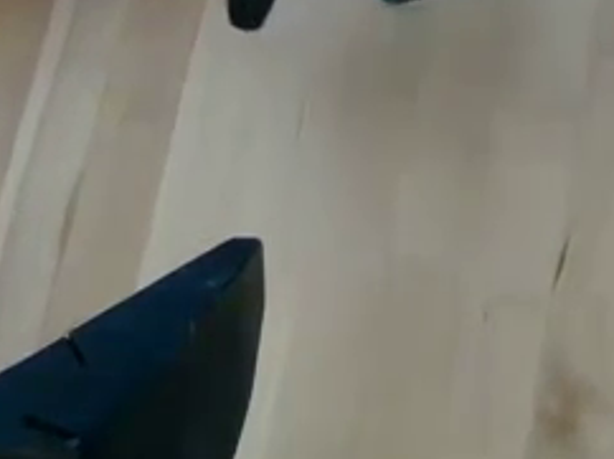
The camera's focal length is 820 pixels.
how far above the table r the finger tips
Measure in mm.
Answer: About 362 millimeters
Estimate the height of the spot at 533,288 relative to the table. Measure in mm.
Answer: About 0 millimeters
